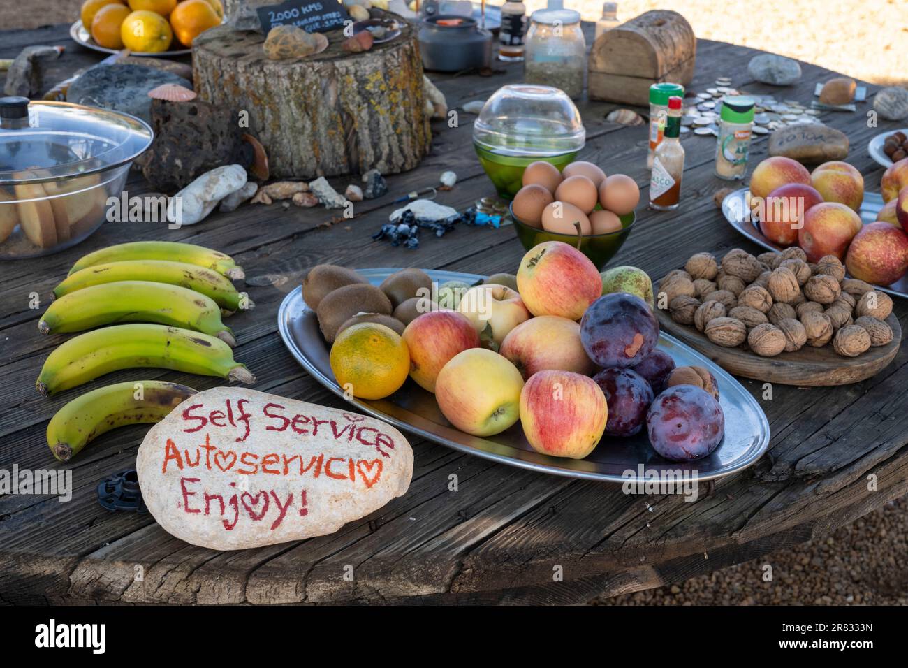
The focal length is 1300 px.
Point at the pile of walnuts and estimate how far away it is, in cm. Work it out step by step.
Position in the image: (777, 302)
Endpoints: (659, 286), (888, 315)
Size in pixels = √((888 − 659)² + (315 − 286)²) = 231 px
Actual size ≈ 22.0 cm
Distance from the camera = focal length × actual size / size in pixels = 1300 × 22.0 / 231 = 123.8 cm
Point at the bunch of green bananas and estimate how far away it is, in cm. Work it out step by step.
Position in the image: (153, 340)
Endpoints: (47, 427), (221, 253)
Size in pixels = √((221 − 47)² + (427 − 253)²) = 246 px
Actual size ≈ 23.9 cm
Distance from the camera = focal length × actual size / size in pixels = 1300 × 23.9 / 246 = 126.3 cm
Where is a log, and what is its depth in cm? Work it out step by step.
Position in the image: (321, 101)
Endpoints: (194, 74), (429, 126)
Size in pixels = √((429 − 194)² + (126 − 74)²) = 241 px
Actual size ≈ 31.1 cm
Distance from the camera = focal length × actual size / size in pixels = 1300 × 31.1 / 241 = 167.8 cm
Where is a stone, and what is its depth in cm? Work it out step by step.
Position in the image: (266, 469)
Endpoints: (138, 472), (411, 463)
Size in pixels = √((411 − 138)² + (472 − 463)²) = 273 px
Actual size ≈ 21.7 cm
Distance from the camera = focal length × actual size / size in pixels = 1300 × 21.7 / 273 = 103.3 cm
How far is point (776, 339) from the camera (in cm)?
120.2
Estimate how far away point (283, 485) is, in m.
1.026
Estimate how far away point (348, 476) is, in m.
1.032
